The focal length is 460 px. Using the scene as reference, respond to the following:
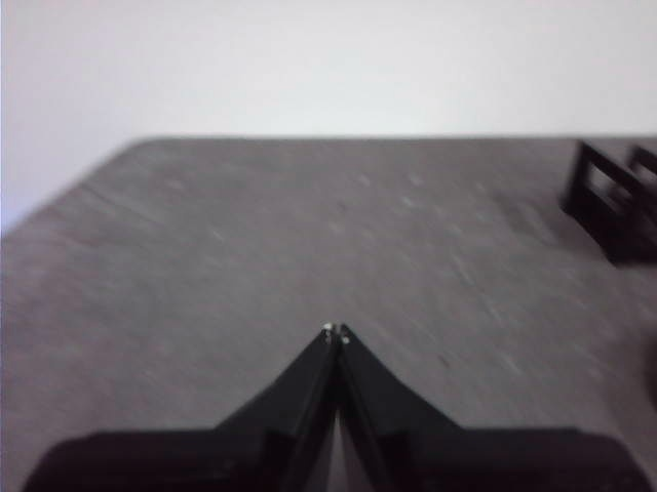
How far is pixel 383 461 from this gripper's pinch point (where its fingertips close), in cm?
6.3

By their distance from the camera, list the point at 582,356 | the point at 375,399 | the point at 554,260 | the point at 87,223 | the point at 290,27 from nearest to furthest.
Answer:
the point at 375,399, the point at 582,356, the point at 554,260, the point at 87,223, the point at 290,27

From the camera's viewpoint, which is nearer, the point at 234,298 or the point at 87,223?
the point at 234,298

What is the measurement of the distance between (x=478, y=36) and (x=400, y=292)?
497mm

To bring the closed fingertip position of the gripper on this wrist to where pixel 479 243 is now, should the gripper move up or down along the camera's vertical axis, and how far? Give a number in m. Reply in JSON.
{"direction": "up", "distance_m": 0.030}

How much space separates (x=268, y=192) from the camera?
1.861 ft

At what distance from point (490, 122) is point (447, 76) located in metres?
0.107

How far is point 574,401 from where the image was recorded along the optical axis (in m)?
0.282

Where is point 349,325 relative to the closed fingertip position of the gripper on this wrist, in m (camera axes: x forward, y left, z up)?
(0.213, -0.010, -0.032)

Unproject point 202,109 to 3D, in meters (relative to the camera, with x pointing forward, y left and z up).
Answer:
(0.755, 0.215, 0.222)

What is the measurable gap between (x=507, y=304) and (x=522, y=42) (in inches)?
19.86

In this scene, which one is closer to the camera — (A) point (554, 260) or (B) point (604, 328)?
(B) point (604, 328)

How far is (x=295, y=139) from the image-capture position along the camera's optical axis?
0.770m

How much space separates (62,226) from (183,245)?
14.7 centimetres

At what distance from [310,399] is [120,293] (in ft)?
1.121

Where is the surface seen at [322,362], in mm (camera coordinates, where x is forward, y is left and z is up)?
(105, 3, -26)

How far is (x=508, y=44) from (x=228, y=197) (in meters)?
0.480

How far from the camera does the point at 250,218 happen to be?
1.653ft

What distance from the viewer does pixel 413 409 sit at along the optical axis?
0.085 metres

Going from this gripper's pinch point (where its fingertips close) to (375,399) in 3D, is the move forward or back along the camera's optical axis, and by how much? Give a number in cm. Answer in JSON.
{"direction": "back", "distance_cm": 4.4}

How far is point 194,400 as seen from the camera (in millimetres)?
286

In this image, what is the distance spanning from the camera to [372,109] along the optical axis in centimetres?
75.3

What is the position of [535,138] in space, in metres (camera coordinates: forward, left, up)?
(0.760, -0.323, 0.175)

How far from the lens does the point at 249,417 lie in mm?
83

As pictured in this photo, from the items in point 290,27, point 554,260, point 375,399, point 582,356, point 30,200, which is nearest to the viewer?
point 375,399

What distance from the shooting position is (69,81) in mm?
736

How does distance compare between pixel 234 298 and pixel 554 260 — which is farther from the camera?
pixel 554 260
